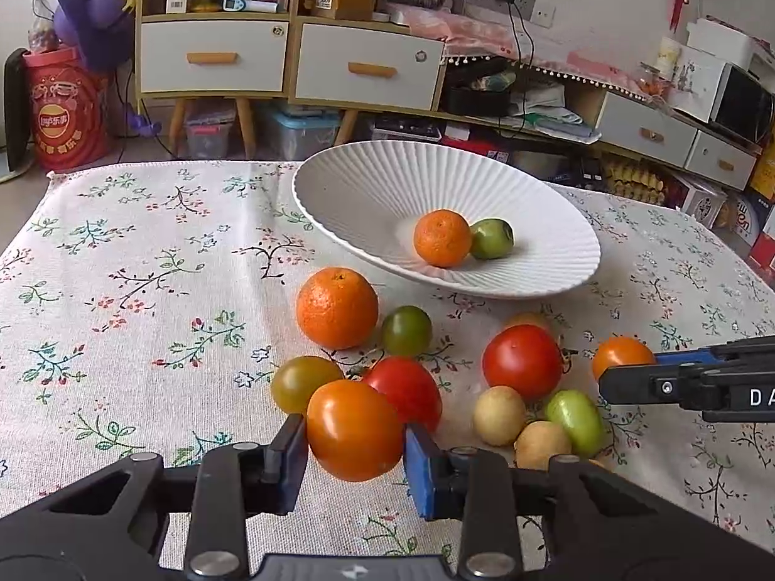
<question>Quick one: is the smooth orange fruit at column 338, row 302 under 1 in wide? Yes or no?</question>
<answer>no</answer>
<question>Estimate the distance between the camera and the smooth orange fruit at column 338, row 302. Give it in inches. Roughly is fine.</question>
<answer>9 in</answer>
